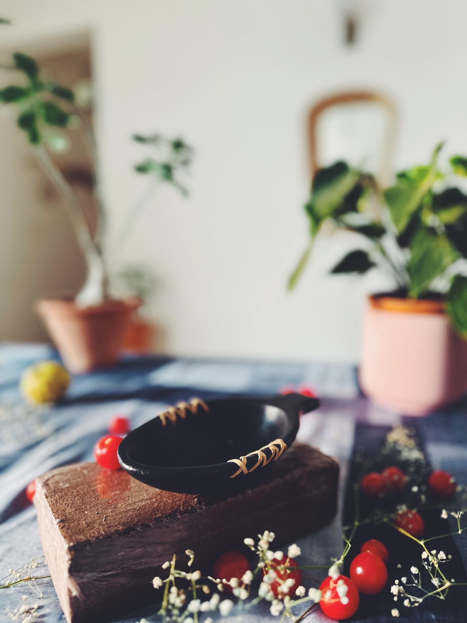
[request] What's the depth of the yellow-green lemon in this frame? Round it. Reply in plain English.
[reply] Seen from the camera, the yellow-green lemon lies at a depth of 69 cm.
[request] For the yellow-green lemon, is its width over 10 cm? Write 1 for yes and 0 for no.
[reply] 0
[request] Can you estimate how wide the red cherry tomato @ 335,600 actually is? Round it. Reply in plain English.
[reply] Edge to edge, the red cherry tomato @ 335,600 spans 3 cm.
